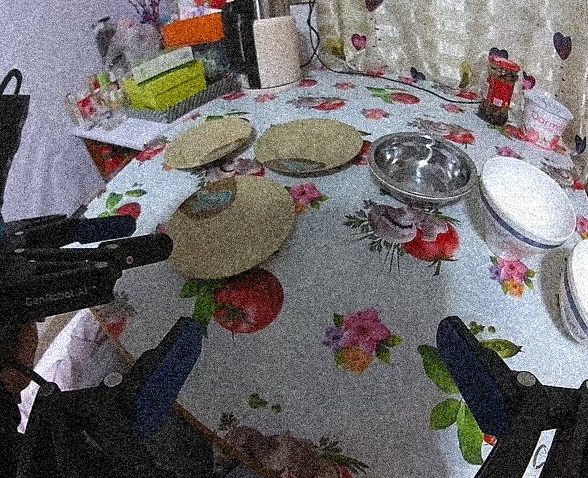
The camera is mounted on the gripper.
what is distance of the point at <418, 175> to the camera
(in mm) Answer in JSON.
{"value_mm": 320}

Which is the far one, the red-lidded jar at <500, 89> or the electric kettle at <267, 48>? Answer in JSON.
{"value": "electric kettle"}

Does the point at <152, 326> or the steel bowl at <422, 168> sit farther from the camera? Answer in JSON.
{"value": "steel bowl at <422, 168>"}

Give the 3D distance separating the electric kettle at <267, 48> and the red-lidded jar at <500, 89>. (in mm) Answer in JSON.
{"value_mm": 469}

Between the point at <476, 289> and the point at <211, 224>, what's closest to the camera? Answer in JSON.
{"value": "point at <476, 289>"}

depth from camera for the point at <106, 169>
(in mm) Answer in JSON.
{"value_mm": 958}

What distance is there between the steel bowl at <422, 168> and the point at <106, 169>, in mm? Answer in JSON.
{"value_mm": 1161}

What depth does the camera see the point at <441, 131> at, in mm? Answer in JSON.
{"value_mm": 393}

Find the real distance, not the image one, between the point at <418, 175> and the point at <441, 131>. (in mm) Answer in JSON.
{"value_mm": 149}

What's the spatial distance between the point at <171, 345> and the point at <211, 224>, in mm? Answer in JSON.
{"value_mm": 233}

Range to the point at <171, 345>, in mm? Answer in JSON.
{"value_mm": 86}

